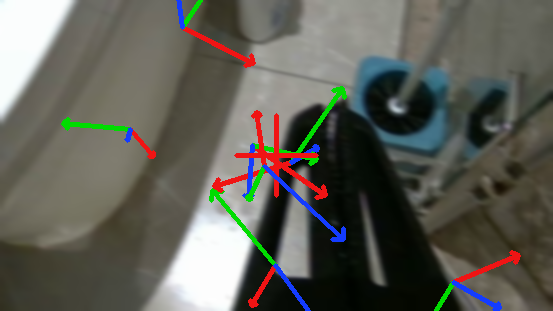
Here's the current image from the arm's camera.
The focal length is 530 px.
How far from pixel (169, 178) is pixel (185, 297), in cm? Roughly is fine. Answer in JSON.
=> {"result_cm": 16}
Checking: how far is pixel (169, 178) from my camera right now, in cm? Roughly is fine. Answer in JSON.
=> {"result_cm": 71}
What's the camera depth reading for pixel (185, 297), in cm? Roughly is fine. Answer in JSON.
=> {"result_cm": 66}
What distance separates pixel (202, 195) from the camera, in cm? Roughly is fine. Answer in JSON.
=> {"result_cm": 70}
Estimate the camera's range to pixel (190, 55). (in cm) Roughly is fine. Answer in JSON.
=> {"result_cm": 76}
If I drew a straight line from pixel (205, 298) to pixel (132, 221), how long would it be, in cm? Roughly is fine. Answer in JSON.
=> {"result_cm": 14}
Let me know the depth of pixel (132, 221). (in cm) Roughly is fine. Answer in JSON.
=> {"result_cm": 69}
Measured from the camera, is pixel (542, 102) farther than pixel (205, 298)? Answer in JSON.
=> {"result": false}
